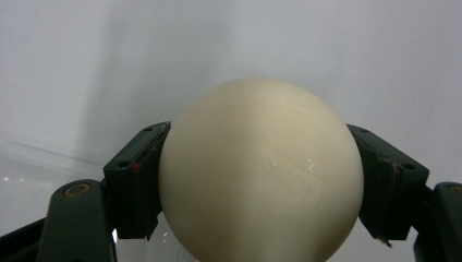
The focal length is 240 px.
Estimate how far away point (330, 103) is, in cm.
13.3
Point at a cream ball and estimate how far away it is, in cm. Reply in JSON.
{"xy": [260, 168], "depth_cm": 6.6}
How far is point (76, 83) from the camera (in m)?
0.139
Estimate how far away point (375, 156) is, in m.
0.074
